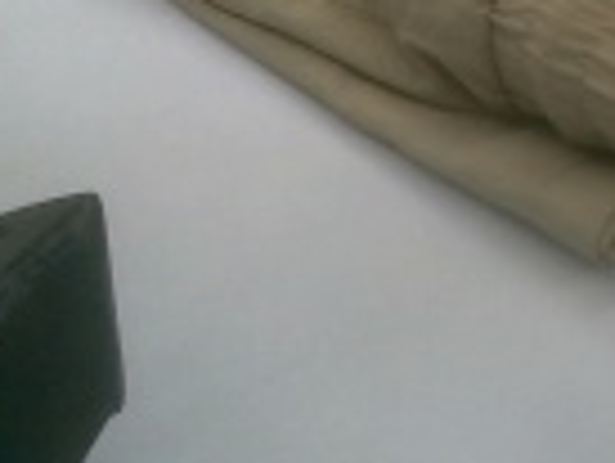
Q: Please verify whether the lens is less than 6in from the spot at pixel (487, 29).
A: no
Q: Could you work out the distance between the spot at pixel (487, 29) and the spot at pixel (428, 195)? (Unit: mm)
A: 41mm
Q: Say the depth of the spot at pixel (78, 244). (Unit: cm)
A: 9.2cm
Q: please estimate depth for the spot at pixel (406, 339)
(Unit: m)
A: 0.200m
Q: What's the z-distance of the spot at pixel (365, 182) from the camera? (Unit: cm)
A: 23.4cm
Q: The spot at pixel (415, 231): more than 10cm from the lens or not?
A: yes
